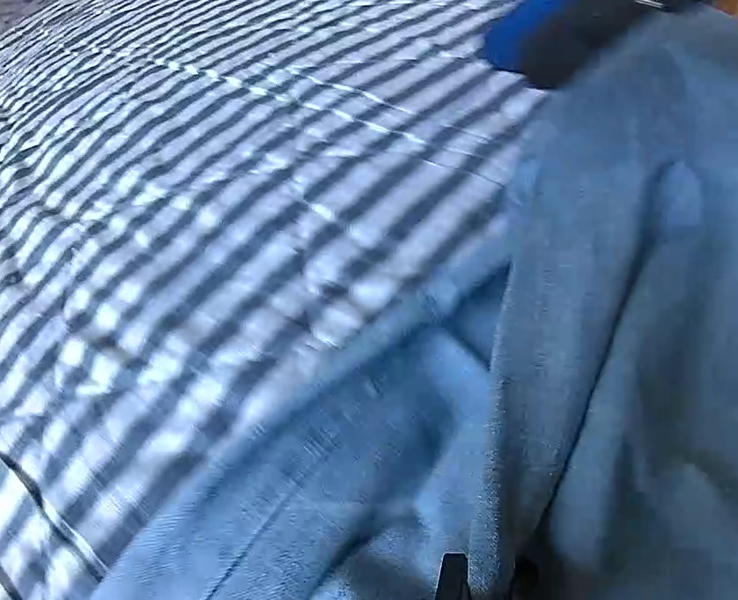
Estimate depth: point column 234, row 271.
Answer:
Around 21.8 centimeters.
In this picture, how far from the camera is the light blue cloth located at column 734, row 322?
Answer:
Around 16.7 centimeters.
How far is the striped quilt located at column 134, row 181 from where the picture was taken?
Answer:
Around 26.8 centimeters.
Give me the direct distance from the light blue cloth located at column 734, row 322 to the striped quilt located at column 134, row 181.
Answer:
Around 28.6 centimeters.
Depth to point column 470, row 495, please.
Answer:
Around 13.4 centimeters.
